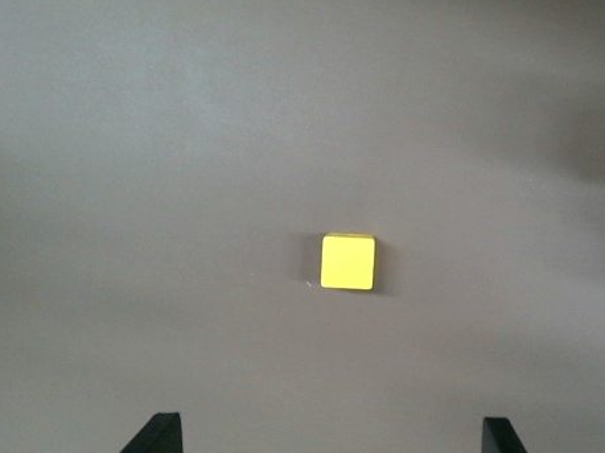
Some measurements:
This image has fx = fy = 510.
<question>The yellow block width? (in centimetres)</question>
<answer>5.1 cm</answer>
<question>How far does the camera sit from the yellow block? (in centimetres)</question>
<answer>49.1 cm</answer>
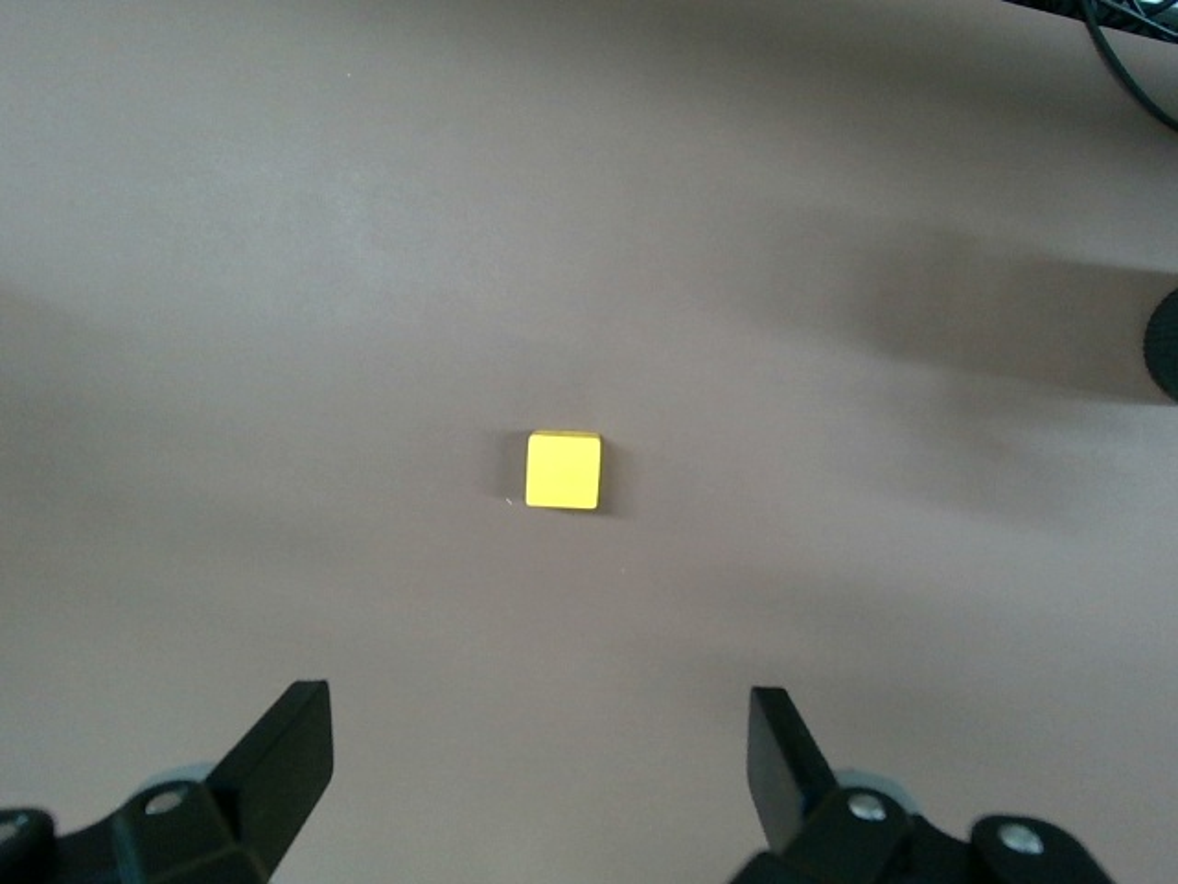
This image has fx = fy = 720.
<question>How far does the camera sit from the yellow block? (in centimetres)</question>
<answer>49.2 cm</answer>
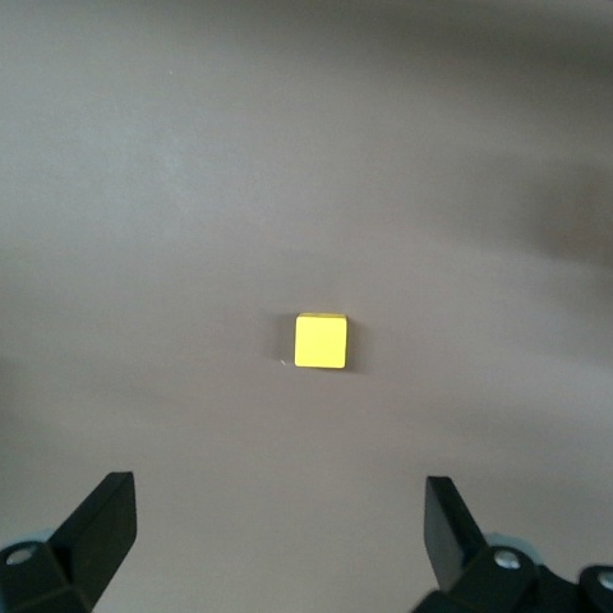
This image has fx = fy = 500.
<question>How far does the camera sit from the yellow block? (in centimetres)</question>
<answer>48.9 cm</answer>
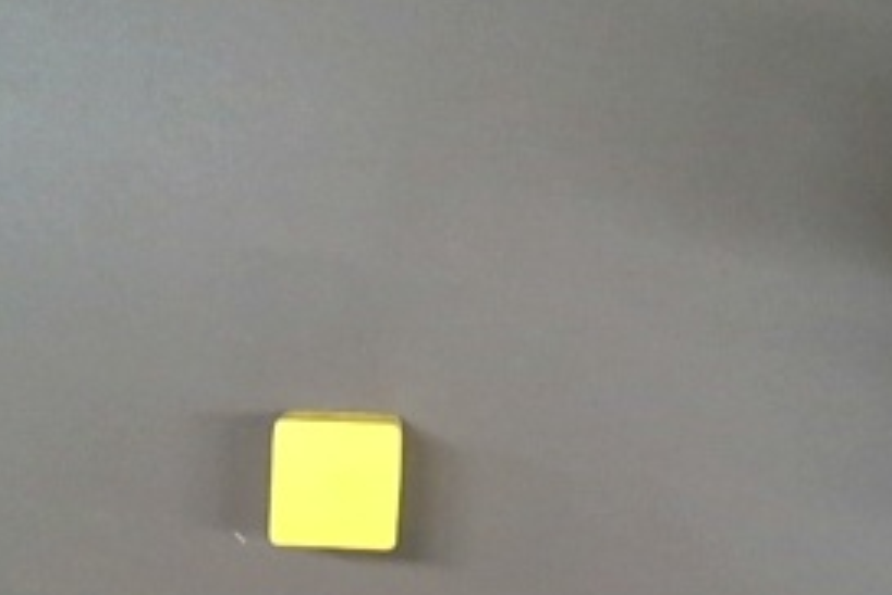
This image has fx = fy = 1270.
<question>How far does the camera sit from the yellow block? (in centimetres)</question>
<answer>49.0 cm</answer>
